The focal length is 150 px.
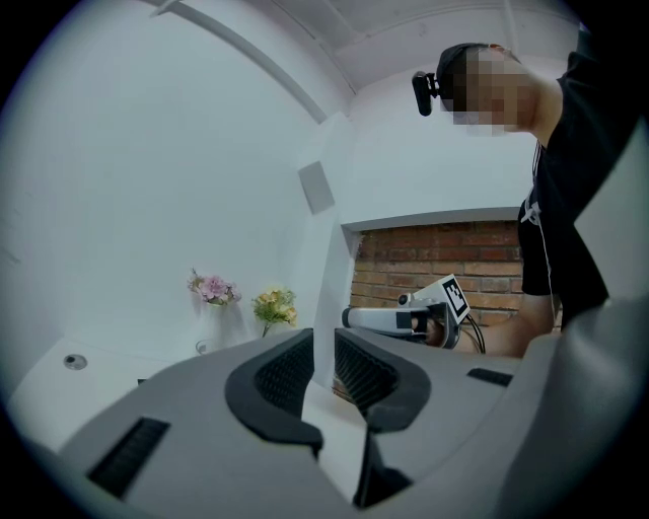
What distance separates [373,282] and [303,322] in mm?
354

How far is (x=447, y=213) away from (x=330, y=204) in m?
0.484

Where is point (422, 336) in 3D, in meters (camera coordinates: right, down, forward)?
(0.128, 0.102, 0.168)

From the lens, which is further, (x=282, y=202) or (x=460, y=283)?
(x=282, y=202)

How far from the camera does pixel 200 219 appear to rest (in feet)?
1.238

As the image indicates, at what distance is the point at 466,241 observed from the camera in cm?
46.7

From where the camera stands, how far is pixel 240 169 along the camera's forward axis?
47.2 cm

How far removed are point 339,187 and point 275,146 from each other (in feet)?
1.153

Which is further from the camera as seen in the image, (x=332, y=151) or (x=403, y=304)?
(x=332, y=151)

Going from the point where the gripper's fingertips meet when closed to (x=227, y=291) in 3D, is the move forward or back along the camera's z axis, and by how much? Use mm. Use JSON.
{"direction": "forward", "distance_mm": 277}

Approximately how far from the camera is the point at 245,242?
50.2 centimetres

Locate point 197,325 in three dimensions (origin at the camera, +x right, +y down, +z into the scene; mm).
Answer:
(-357, 189, 336)

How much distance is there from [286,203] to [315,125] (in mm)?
623

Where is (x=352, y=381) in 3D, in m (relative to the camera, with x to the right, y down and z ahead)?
(0.019, 0.083, 0.086)

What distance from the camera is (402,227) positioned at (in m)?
0.659

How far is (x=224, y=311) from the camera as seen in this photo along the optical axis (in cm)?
44.7

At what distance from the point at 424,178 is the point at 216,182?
0.754m

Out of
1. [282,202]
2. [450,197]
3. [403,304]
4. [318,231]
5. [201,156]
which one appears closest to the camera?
[403,304]

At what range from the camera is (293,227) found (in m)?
0.668

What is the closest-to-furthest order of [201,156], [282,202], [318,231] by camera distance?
[201,156]
[282,202]
[318,231]

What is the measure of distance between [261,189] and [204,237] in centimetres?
28.5

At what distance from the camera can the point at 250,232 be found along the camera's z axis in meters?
0.517

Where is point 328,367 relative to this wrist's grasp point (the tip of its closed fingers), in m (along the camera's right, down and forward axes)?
(0.008, 0.447, 0.506)

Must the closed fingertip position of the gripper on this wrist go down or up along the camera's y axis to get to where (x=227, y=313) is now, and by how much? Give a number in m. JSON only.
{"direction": "down", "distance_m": 0.134}

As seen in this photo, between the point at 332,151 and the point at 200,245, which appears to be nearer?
the point at 200,245

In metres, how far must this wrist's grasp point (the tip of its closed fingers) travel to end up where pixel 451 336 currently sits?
0.156

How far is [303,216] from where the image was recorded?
2.343 feet
